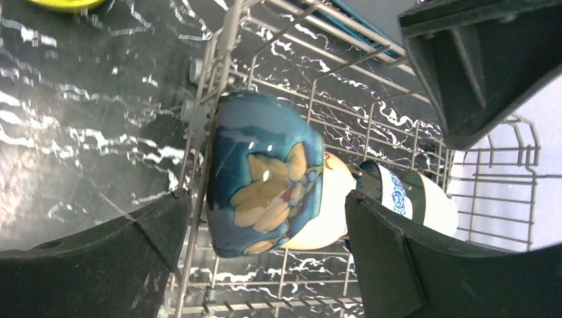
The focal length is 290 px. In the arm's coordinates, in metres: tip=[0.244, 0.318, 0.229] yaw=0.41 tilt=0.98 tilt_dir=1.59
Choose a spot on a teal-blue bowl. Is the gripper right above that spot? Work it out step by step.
Teal-blue bowl: at (265, 175)
Where the gripper would land: (257, 193)
Gap right in the image ≈ 0.004 m
Gap up in the image ≈ 0.010 m
Image right, in the arm's axes = (cos(yaw), sin(yaw)) = (cos(0.41), sin(0.41)) = (0.917, 0.399)
Image up, in the arm's axes = (-sin(yaw), cos(yaw)) = (-0.399, 0.917)
Move = gap right × image right + gap up × image up = 0.004 × (0.917, 0.399) + 0.010 × (-0.399, 0.917) = (0.000, 0.011) m
Goal = tip + move = (0.244, 0.318) + (0.000, 0.011) = (0.244, 0.329) m
Distance to move = √(0.000² + 0.011²) = 0.011 m
Lined up (within 0.02 m)? 0.011 < 0.02, so yes
